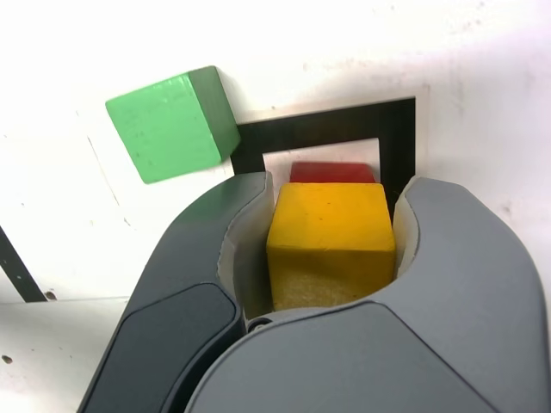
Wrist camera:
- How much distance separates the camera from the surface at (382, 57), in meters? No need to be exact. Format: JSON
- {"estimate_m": 0.16}
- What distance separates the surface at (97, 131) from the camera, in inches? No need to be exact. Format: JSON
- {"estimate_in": 7}
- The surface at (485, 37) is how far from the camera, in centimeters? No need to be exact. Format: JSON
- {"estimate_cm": 15}
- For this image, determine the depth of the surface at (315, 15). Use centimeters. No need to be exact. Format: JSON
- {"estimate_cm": 15}
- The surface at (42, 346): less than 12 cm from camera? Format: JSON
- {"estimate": false}
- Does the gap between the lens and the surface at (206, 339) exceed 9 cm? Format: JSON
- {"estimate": false}
